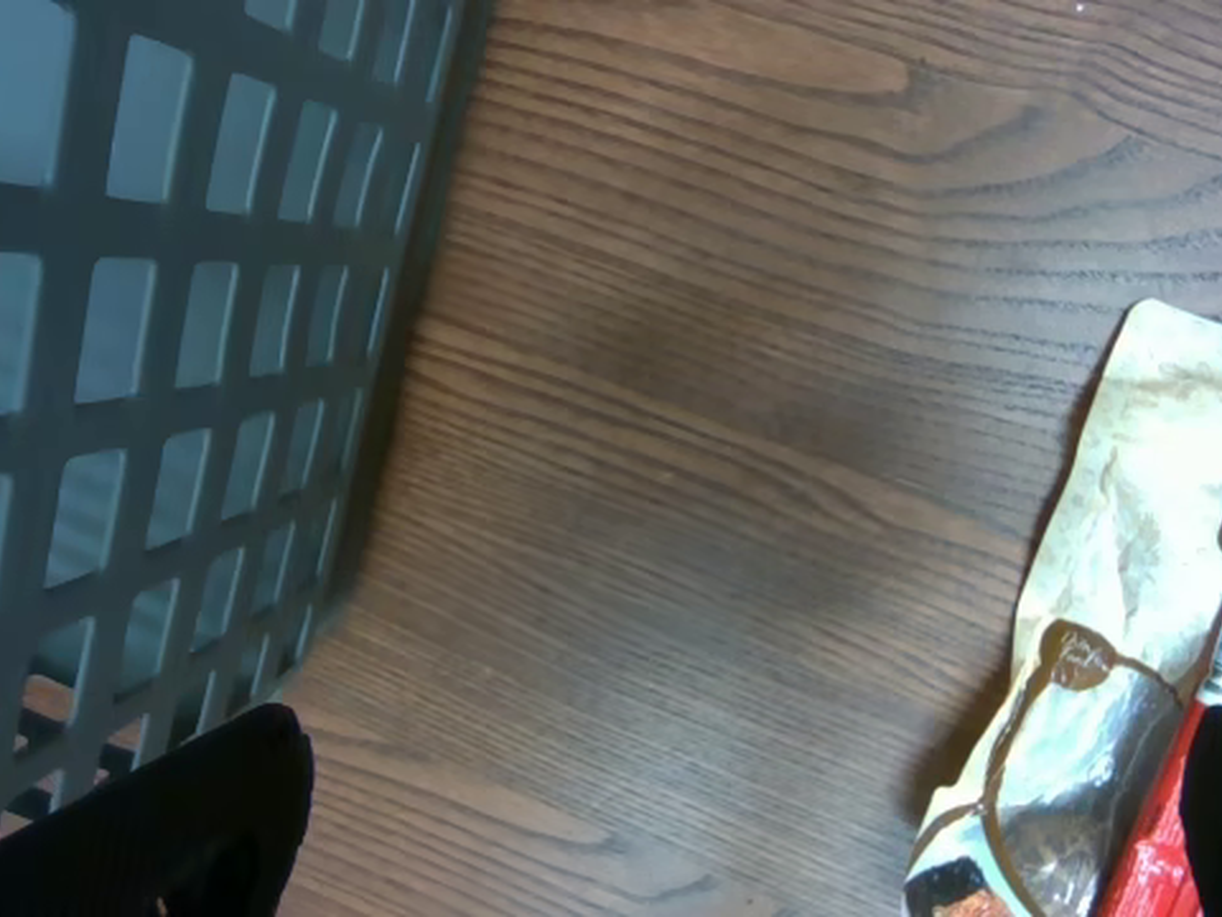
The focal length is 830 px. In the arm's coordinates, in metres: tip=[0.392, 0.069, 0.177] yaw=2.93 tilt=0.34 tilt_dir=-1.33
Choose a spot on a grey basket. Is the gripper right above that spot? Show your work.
Grey basket: pixel (179, 151)
Spot straight below the gripper: (816, 483)
Offset right in the image ≈ -0.101 m
Offset up in the image ≈ 0.079 m
Image right, in the arm's axes = (cos(yaw), sin(yaw)) = (cos(2.93), sin(2.93)) = (-0.978, 0.210)
Image up, in the arm's axes = (-sin(yaw), cos(yaw)) = (-0.210, -0.978)
Move = offset right × image right + offset up × image up = -0.101 × (-0.978, 0.210) + 0.079 × (-0.210, -0.978) = (0.082, -0.098) m
New position = tip + move = (0.392, 0.069) + (0.082, -0.098) = (0.474, -0.029) m
Length of the move = √(0.082² + (-0.098)²) = 0.128 m
Lined up (within 0.02 m)? 0.128 ≥ 0.02, so no
